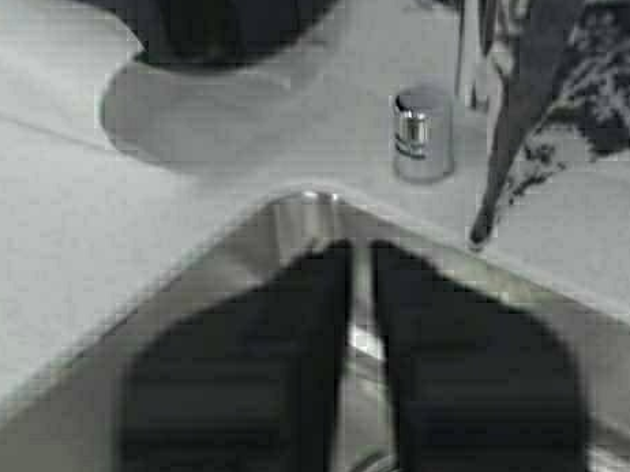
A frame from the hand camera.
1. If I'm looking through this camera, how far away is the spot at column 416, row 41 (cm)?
~52.3cm
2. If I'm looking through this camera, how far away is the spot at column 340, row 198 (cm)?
~53.1cm
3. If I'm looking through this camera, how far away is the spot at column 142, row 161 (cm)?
~57.0cm
